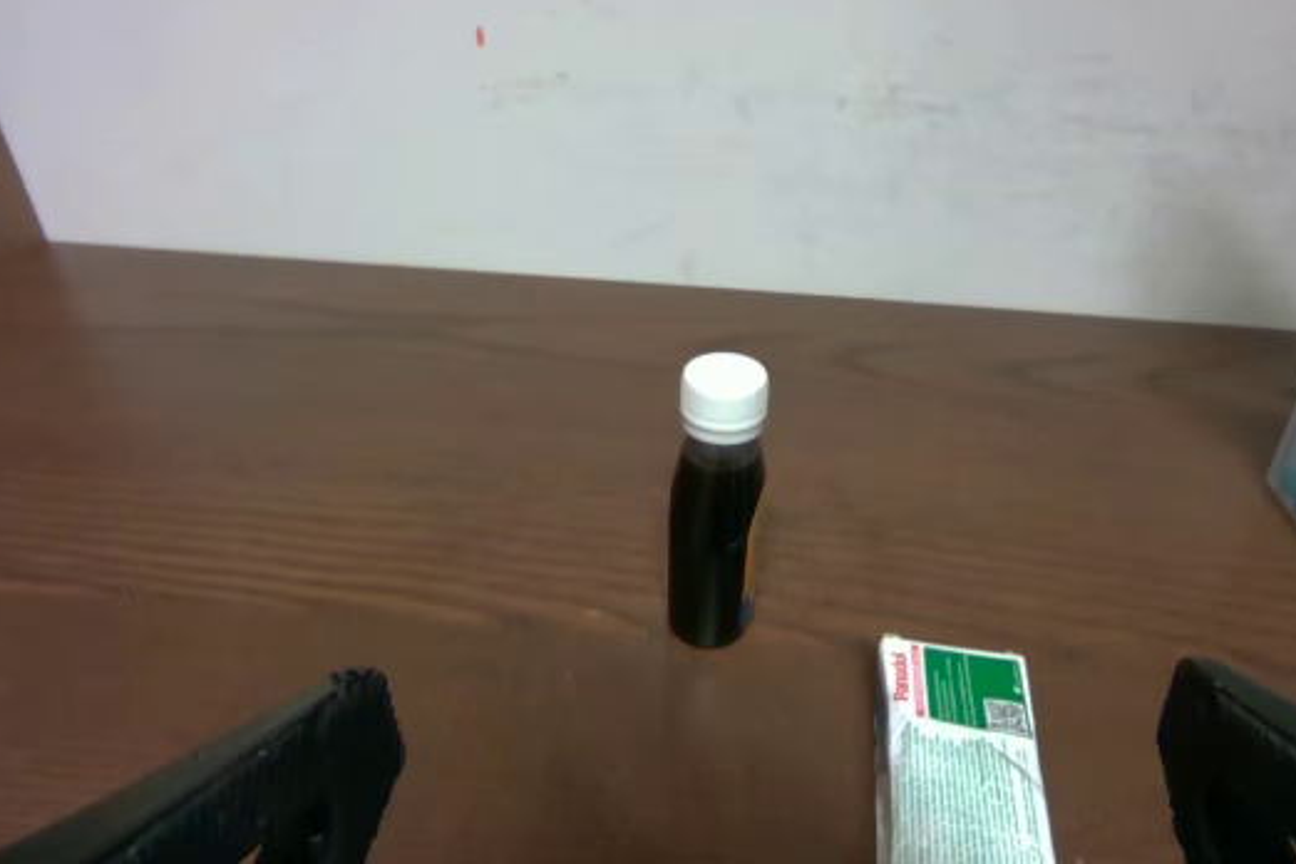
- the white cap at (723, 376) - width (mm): 28
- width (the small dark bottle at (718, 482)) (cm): 3
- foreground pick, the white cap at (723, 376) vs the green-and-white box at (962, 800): green-and-white box
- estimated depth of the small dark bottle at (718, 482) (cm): 28
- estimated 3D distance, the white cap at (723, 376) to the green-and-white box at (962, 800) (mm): 149
